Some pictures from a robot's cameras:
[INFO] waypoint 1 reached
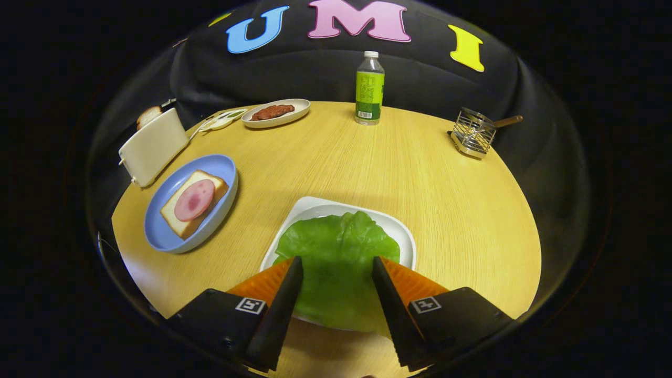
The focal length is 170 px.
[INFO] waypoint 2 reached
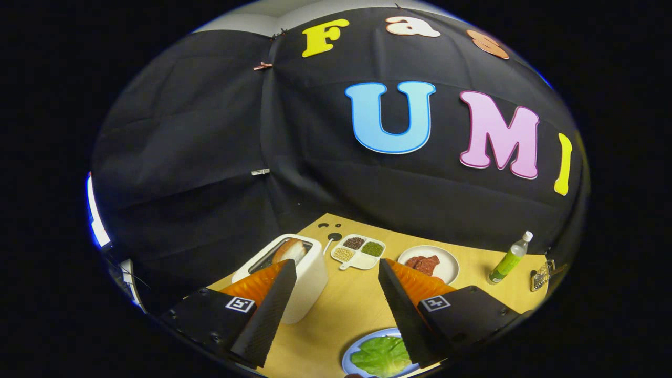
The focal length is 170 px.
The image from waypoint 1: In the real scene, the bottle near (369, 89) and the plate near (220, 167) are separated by 33.5 cm, point to point.
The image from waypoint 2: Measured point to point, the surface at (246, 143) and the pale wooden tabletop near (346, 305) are 84.8 cm apart.
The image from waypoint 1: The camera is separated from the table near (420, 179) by 24.7 cm.
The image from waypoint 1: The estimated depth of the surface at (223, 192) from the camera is 20.0 cm.
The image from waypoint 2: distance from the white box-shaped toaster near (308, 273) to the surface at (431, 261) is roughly 37.6 cm
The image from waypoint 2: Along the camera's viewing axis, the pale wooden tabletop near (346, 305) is 33.5 cm out.
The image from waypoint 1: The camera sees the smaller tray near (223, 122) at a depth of 41.4 cm.
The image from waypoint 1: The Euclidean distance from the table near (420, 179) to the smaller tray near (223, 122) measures 58.6 cm.
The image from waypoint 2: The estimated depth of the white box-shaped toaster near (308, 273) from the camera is 28.9 cm.
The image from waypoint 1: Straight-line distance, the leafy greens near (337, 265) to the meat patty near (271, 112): 47.6 cm.
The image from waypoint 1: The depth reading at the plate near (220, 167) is 24.1 cm.
